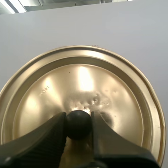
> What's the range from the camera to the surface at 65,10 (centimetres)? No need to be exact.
36 cm
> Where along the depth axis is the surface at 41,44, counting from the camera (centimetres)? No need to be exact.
37 cm
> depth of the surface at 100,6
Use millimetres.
365 mm
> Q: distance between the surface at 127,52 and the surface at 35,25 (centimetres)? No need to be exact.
26 cm
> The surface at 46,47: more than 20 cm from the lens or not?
yep
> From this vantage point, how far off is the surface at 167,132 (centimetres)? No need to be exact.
40 cm
